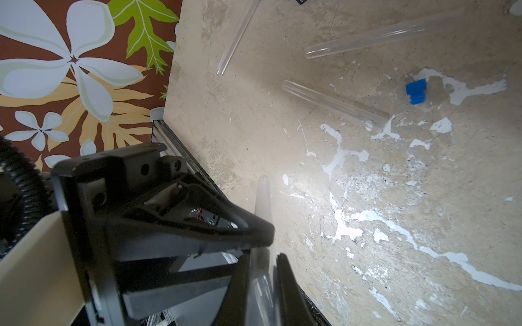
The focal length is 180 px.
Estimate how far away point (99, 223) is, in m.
0.089
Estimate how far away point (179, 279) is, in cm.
9.8
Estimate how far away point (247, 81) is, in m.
0.335
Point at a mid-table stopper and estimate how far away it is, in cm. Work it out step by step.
Pixel: (415, 91)
Opposite edges: (414, 81), (420, 103)
Apparent size = √((420 - 414)² + (103 - 81)²) = 23 px
Real size ≈ 2.1 cm
Distance from the camera = focal length · real size / apparent size = 180 · 2.1 / 23 = 16.4 cm
